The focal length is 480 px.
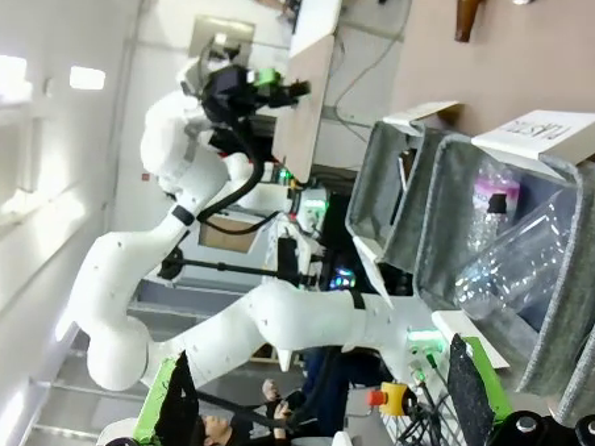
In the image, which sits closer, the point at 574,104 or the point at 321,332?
the point at 574,104

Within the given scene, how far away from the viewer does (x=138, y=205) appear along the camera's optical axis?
5646 mm

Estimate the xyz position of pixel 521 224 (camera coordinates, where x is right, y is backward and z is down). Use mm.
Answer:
(258, -511, 0)

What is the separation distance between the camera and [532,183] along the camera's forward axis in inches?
20.47

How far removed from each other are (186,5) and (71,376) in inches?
167.26

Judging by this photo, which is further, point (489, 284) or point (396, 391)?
point (396, 391)

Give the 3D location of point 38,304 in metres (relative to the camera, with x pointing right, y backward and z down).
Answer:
(-2.306, -3.805, 0.704)

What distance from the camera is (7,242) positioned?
3004mm

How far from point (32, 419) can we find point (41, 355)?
0.611 m

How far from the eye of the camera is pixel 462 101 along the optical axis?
2.417 ft

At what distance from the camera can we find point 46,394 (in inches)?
158.55

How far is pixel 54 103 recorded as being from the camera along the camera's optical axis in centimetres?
342.3

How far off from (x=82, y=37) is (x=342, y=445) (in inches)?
151.47

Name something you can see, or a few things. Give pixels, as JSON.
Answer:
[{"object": "black cable", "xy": [258, 170]}]

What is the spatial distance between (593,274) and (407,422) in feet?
2.528

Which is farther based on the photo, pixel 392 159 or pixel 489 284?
pixel 392 159

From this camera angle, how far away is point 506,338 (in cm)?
50.4

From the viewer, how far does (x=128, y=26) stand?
480.1 cm
